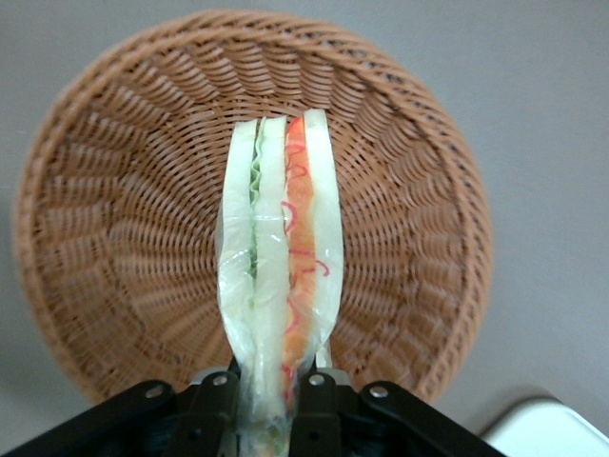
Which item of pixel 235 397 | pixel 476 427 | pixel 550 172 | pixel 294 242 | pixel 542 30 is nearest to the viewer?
pixel 235 397

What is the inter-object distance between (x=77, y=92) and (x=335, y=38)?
146 millimetres

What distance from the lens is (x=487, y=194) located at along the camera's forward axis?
26.7 centimetres

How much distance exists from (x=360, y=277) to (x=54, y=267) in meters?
0.207

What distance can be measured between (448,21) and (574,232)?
177mm

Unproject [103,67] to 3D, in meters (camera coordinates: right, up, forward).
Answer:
(-0.112, 0.091, 0.201)

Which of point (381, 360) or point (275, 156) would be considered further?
point (381, 360)

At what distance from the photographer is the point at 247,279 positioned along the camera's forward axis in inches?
5.46

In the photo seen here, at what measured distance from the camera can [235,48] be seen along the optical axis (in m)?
0.205

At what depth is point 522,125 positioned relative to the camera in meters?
0.256

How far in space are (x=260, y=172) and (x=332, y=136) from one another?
0.104 meters

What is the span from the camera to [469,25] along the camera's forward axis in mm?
243

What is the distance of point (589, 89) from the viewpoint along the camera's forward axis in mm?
250

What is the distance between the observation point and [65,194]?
0.235 m

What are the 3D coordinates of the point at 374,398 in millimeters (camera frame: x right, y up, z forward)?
(19, -48, 106)

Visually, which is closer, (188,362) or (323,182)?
(323,182)

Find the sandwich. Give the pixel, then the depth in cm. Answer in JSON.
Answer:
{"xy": [282, 286], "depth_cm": 13.8}

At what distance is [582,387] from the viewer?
0.984 ft
